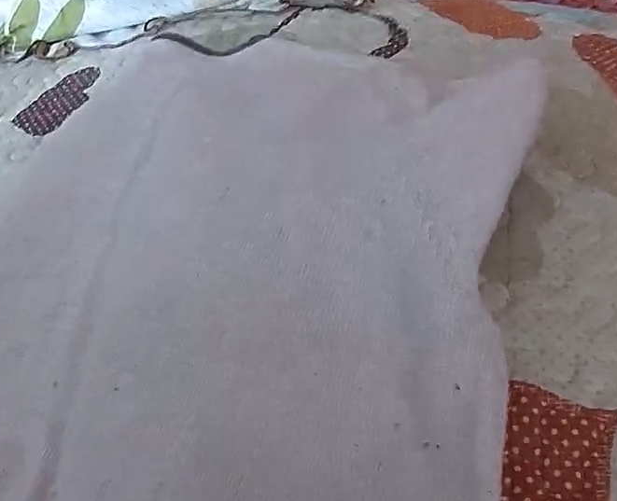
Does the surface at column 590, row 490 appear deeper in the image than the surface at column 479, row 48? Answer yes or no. no
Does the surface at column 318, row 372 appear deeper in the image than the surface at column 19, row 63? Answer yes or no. no
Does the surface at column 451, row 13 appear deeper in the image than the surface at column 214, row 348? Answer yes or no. yes
